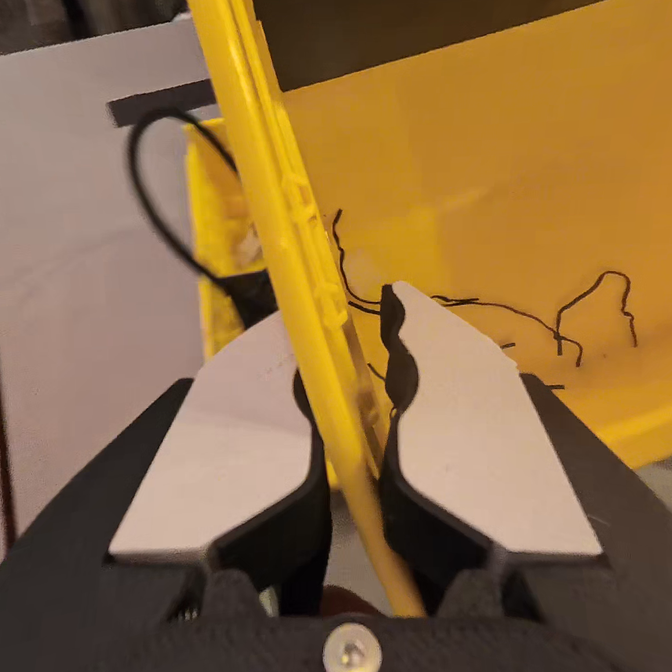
Operator: What's the depth of the point at <511, 298> in this frame?
Robot: 18.1 centimetres
Operator: The point at <499, 500> vs the point at <10, 508>: is the first one farther from the camera? (yes/no)
Robot: No
Operator: Which has the larger distance to the camera, the point at <565, 359> or the point at <323, 551>?
Robot: The point at <323, 551>
Operator: Estimate how far the point at <565, 359> lies from the point at <363, 307> in the physical scene.
Robot: 8.6 centimetres
Operator: Depth of the point at <363, 307> from the viewer?
Robot: 17.3 centimetres
